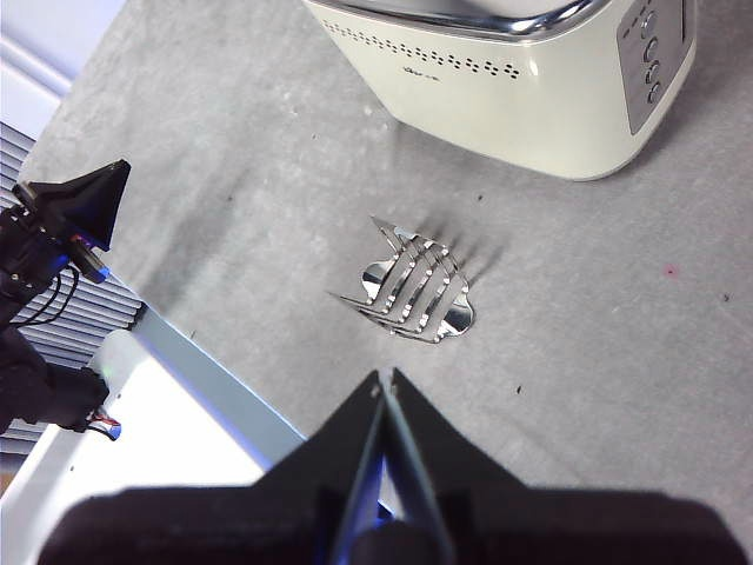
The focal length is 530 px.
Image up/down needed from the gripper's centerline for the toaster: Up.
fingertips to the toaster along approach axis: 22 cm.
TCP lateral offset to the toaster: Right 9 cm.
